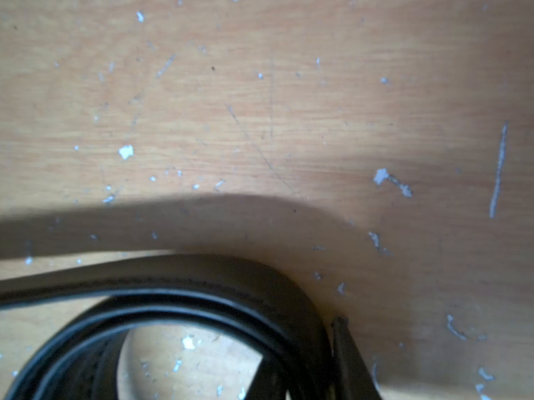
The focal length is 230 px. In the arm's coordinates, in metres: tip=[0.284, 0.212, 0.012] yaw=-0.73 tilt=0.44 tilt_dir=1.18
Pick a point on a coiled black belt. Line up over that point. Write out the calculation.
Coiled black belt: at (70, 367)
Going straight down, the gripper lands at: (302, 335)
Gap right in the image ≈ -0.093 m
Gap up in the image ≈ -0.013 m
Image right, in the arm's axes = (cos(yaw), sin(yaw)) = (cos(-0.73), sin(-0.73)) = (0.745, -0.667)
Image up, in the arm's axes = (-sin(yaw), cos(yaw)) = (0.667, 0.745)
Move = gap right * image right + gap up * image up = -0.093 * (0.745, -0.667) + (-0.013) * (0.667, 0.745) = (-0.078, 0.052) m
Goal = tip + move = (0.284, 0.212) + (-0.078, 0.052) = (0.206, 0.264) m
Distance to move = sqrt((-0.078)^2 + 0.052^2) = 0.094 m
Lined up before moving (within 0.02 m)? 0.094 >= 0.02, so no
